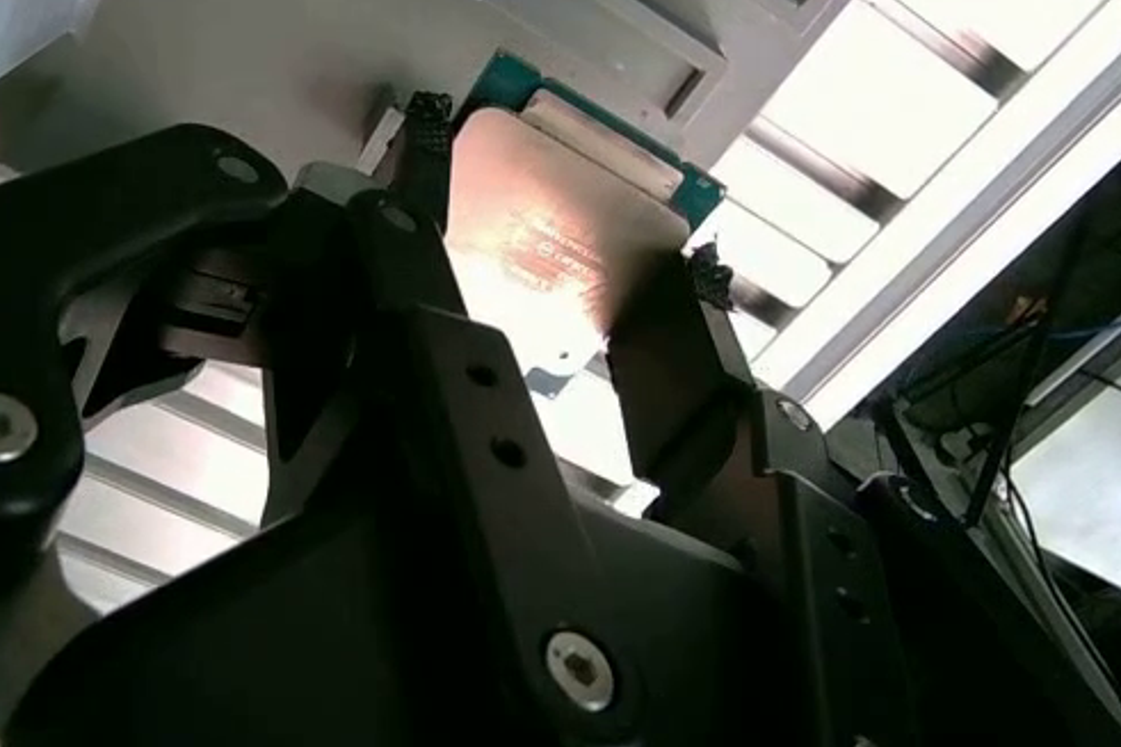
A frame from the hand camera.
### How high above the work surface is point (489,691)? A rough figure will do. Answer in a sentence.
It's 17 cm up.

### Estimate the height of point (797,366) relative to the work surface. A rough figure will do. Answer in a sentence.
It's 0 cm up.

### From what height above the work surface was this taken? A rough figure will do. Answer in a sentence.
It's 20 cm up.

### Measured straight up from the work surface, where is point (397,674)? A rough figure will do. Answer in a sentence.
Its height is 17 cm.

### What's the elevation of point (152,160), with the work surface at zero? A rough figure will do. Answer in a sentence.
Its height is 11 cm.

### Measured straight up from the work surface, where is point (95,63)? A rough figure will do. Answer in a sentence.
Its height is 0 cm.

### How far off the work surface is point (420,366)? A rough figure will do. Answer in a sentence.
Its height is 14 cm.

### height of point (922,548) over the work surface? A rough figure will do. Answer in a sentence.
It's 14 cm up.

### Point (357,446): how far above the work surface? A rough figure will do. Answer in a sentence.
Its height is 14 cm.

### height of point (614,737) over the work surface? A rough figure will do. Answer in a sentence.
It's 17 cm up.

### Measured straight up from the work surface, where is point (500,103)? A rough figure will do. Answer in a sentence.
Its height is 7 cm.

